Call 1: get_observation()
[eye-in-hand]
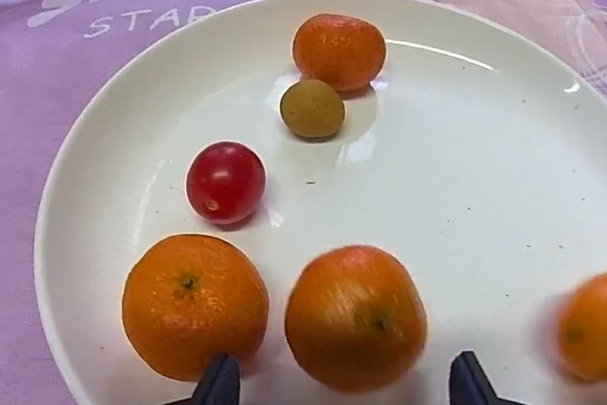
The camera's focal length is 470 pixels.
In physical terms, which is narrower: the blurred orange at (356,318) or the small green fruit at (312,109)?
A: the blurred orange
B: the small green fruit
B
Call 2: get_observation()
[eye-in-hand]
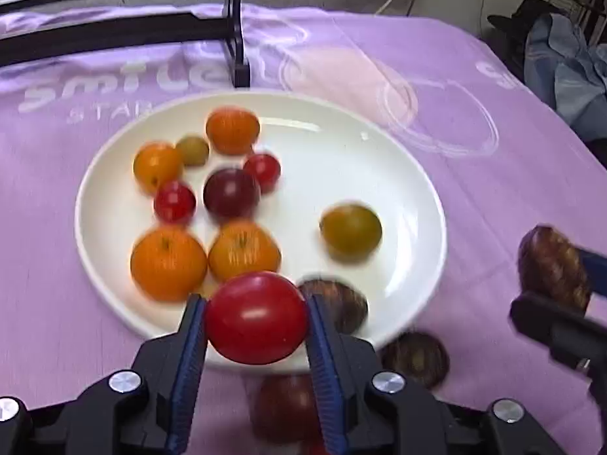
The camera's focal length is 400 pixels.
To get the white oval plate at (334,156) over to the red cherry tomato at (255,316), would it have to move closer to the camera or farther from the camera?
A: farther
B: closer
B
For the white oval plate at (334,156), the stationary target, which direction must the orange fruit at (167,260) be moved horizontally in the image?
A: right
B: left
A
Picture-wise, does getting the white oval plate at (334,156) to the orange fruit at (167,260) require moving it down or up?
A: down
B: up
A
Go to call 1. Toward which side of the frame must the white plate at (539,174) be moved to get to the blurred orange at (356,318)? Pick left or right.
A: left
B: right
A
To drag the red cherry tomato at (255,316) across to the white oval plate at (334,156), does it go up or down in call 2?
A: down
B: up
B
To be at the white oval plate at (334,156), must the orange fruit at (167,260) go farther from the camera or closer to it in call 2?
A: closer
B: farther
B
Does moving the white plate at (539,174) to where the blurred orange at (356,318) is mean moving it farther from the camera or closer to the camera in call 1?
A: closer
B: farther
A
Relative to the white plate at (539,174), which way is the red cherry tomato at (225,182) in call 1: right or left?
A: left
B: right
A
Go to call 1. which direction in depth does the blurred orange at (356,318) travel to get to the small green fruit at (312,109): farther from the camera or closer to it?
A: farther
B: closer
A
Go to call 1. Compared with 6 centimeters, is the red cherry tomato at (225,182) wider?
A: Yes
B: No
B
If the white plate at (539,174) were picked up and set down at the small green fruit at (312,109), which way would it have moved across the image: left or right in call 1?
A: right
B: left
B
